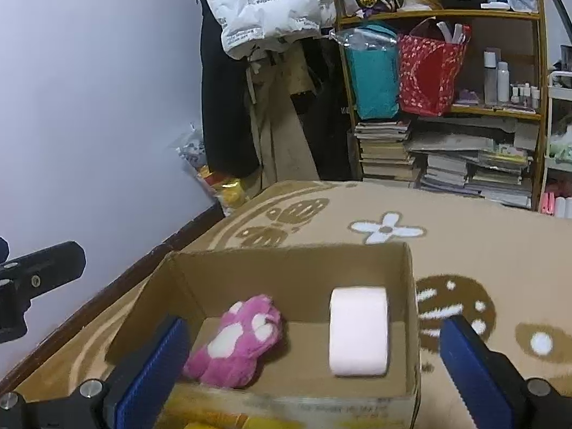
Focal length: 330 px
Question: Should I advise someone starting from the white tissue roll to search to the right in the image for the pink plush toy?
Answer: no

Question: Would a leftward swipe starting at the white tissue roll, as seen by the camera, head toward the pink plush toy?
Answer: yes

